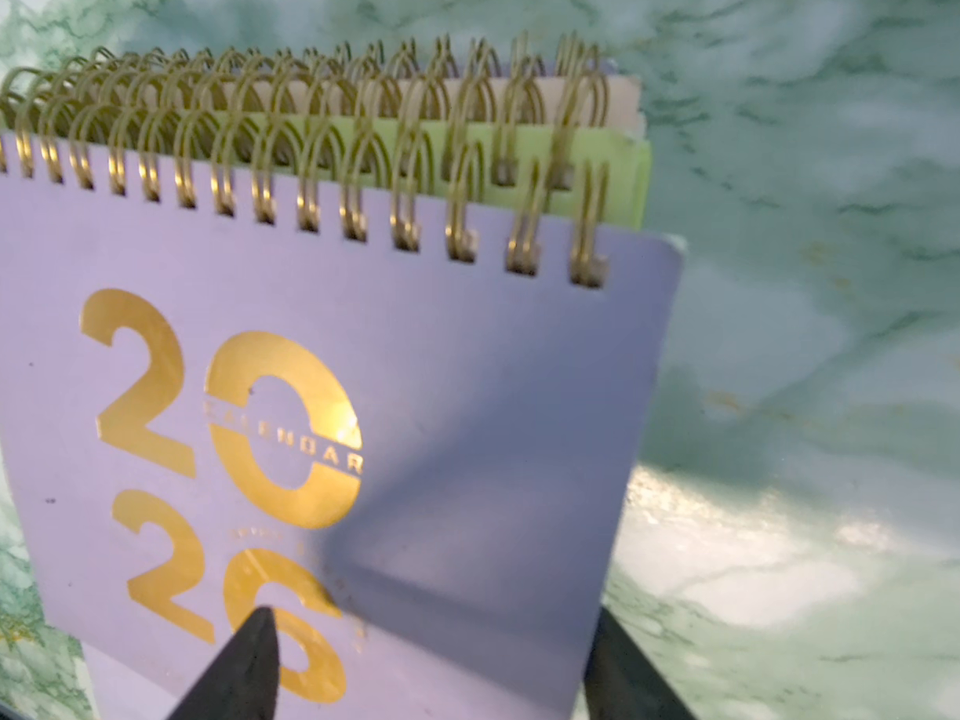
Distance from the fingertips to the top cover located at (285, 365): 5 centimeters.
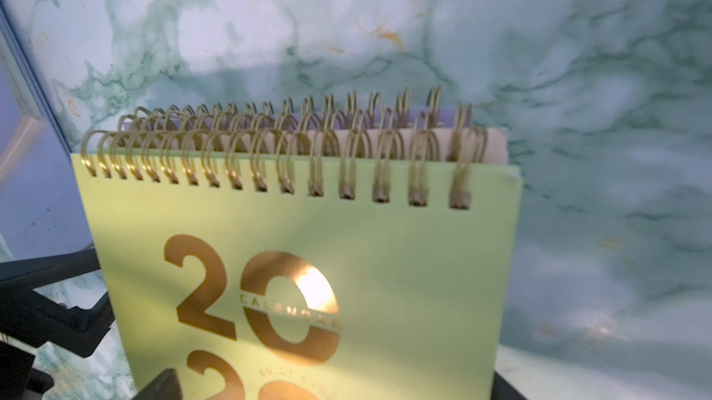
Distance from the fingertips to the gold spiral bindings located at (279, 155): 7 centimeters.
